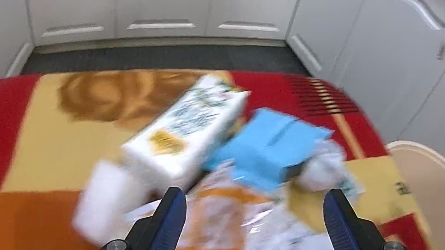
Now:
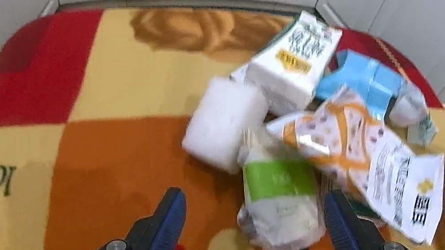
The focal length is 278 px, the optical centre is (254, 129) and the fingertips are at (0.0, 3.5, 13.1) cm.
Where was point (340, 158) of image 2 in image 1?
out of view
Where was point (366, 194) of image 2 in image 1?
out of view
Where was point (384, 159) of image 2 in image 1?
[267, 240]
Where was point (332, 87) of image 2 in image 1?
[222, 160]
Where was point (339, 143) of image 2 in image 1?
[192, 234]
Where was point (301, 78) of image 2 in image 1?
[171, 160]
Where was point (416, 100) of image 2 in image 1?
[330, 163]
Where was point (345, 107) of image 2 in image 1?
[206, 194]
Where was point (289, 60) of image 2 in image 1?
[166, 139]
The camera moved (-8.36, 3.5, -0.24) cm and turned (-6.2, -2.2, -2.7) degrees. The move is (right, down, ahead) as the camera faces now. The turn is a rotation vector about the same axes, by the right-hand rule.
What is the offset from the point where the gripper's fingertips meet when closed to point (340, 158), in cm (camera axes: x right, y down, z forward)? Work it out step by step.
In image 1: out of view, so can't triangulate
Estimated depth ≈ 15.3 cm
Right of the camera ≈ 4.9 cm
Down from the camera ≈ 1.7 cm
Offset = (right, down, depth) - fingertips = (4.9, 1.7, 15.3) - (0.0, 3.5, 13.1) = (4.9, -1.8, 2.2) cm
Between the fingers? no
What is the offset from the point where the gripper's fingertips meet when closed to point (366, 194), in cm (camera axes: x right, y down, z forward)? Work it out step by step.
In image 1: out of view, so can't triangulate
Estimated depth ≈ 14.6 cm
Right of the camera ≈ 6.4 cm
Down from the camera ≈ 3.7 cm
Offset = (right, down, depth) - fingertips = (6.4, 3.7, 14.6) - (0.0, 3.5, 13.1) = (6.4, 0.2, 1.5) cm
Between the fingers? no
